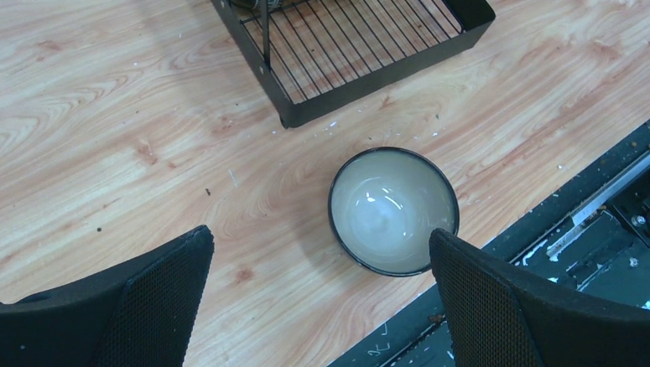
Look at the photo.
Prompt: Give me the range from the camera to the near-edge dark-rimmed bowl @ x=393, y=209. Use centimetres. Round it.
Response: ~38 centimetres.

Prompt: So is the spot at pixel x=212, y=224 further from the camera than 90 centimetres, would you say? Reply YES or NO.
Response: NO.

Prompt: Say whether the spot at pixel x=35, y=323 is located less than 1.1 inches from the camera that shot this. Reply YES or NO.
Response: NO.

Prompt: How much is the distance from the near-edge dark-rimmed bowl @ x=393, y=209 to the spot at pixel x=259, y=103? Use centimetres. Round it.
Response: ~20 centimetres.

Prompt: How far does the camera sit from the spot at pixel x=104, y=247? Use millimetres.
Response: ~349 millimetres.

